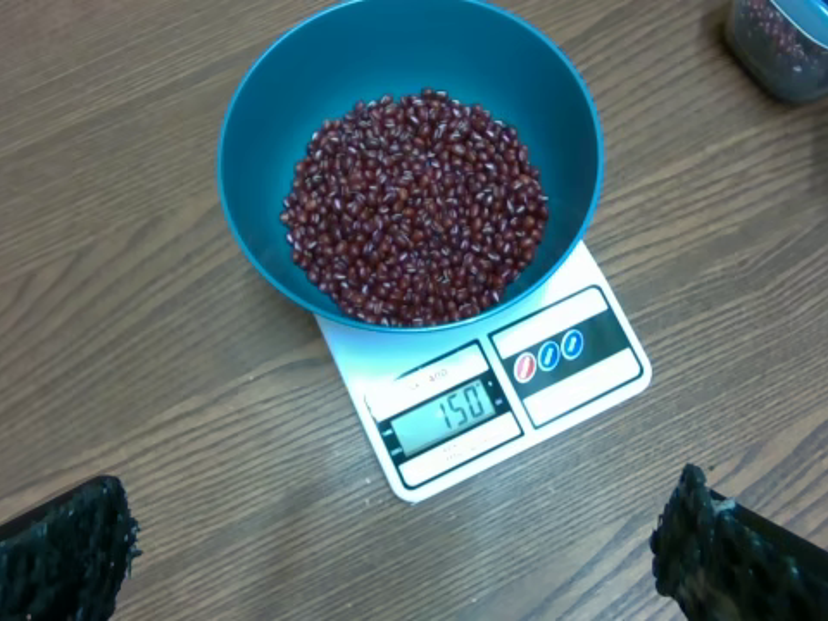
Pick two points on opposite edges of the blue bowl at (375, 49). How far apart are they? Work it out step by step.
Real size ~ 16.5 cm
Edge pixels: (218, 165), (602, 165)
Size in the image = 602 - 218 = 384 px
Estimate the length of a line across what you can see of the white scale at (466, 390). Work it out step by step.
Real size ~ 15.3 cm
Edge pixels: (357, 415), (613, 294)
Size in the image = sqrt((613 - 357)**2 + (415 - 294)**2) = 283 px
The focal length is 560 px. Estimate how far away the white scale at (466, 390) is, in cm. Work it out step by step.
Distance from the camera = focal length * real size / size in the image = 560 * 15.3 / 283 = 30.3 cm
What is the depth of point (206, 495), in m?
0.301
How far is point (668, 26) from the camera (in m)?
0.380
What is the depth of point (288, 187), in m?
0.296
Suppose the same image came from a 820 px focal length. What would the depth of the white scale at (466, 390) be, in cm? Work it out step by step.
Distance from the camera = focal length * real size / size in the image = 820 * 15.3 / 283 = 44.3 cm
